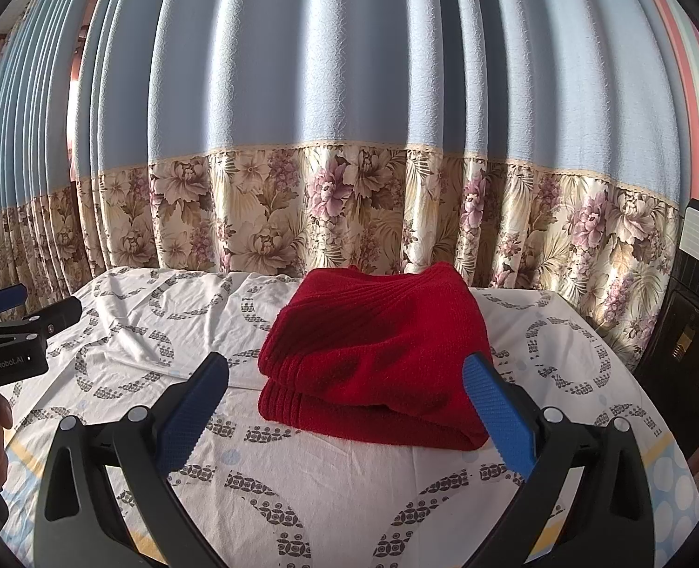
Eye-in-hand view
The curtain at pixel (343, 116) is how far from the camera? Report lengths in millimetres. 486 millimetres
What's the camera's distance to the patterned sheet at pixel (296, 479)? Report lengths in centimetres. 18.5 centimetres
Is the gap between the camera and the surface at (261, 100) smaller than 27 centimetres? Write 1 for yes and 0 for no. 0
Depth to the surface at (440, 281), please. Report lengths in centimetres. 33.6 centimetres
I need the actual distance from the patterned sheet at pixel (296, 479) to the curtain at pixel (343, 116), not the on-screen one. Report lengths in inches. 22.2 inches
